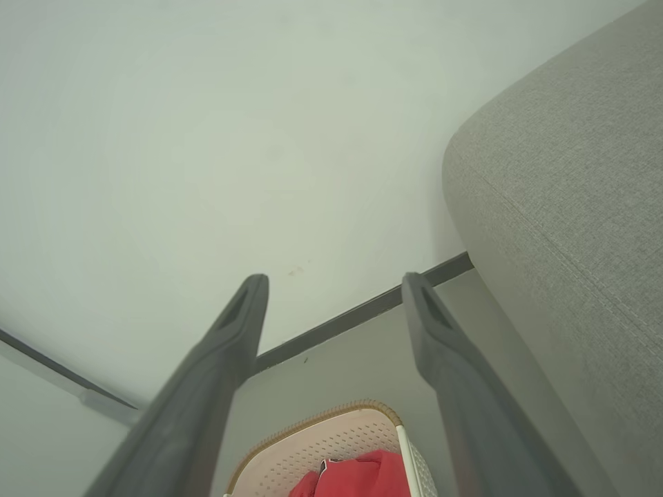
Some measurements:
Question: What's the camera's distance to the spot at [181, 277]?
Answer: 70.2 centimeters

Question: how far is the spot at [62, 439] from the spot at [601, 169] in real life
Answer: 108.1 centimeters

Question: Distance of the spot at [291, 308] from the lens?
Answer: 75.2 centimeters

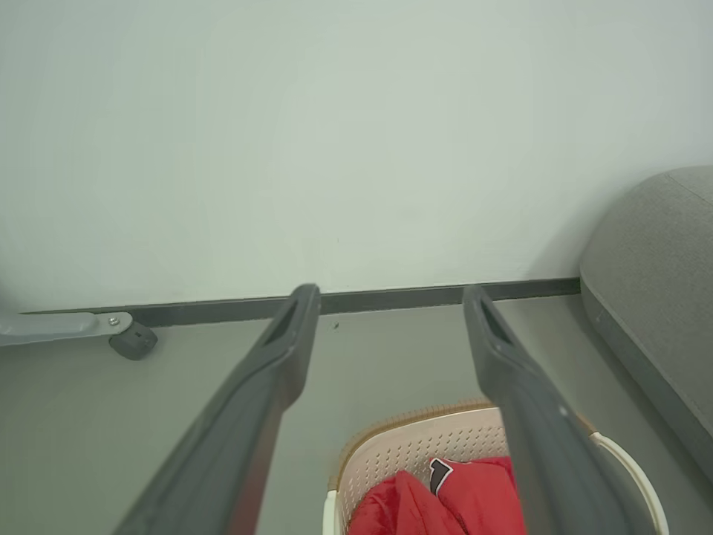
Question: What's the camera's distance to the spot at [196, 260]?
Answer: 57.1 centimeters

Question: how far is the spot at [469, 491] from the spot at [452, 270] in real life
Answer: 37.9 centimeters

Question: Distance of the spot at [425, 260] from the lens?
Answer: 62.6 centimeters

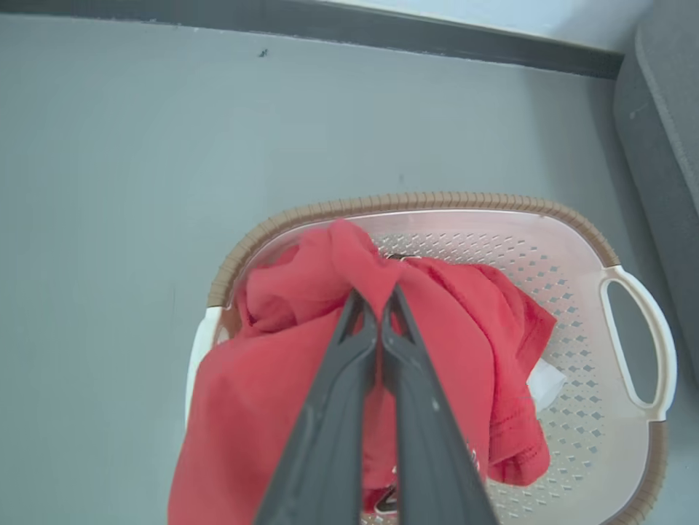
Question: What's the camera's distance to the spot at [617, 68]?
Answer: 49.8 centimeters

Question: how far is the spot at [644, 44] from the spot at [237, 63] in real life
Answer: 48.1 centimeters

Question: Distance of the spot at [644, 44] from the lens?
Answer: 38.7 centimeters

